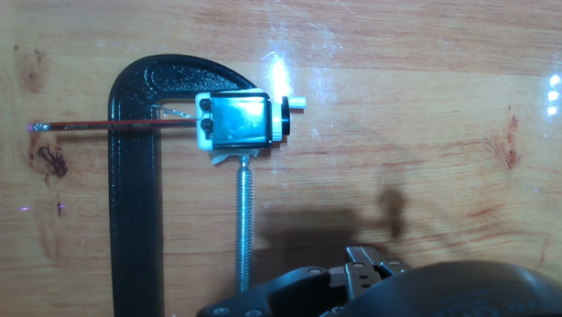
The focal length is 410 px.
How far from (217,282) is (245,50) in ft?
0.753

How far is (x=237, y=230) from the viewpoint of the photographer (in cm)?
40.8

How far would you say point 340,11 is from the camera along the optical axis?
0.401 meters

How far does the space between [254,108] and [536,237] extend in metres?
0.316

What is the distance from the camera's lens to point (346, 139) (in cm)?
40.7

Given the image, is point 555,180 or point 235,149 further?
point 555,180

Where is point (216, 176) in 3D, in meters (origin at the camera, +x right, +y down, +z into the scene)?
(-0.063, 0.018, 0.408)

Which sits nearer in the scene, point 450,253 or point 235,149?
point 235,149

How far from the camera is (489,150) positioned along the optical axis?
1.341 feet

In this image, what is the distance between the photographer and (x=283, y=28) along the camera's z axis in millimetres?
402

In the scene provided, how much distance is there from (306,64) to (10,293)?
1.202ft

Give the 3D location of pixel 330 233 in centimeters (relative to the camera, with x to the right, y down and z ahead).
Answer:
(5.0, 7.4, 41.0)

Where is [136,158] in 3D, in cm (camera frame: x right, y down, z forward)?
(-13.7, 0.0, 39.7)

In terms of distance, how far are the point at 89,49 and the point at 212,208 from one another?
19.2cm

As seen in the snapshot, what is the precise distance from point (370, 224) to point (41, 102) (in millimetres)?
339

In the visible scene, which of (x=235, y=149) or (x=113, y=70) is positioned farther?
(x=113, y=70)

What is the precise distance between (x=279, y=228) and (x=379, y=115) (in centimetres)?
14.9

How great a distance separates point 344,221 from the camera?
41.0 centimetres

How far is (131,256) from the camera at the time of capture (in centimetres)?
40.3

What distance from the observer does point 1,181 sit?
1.331ft

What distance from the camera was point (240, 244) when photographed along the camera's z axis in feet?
1.336
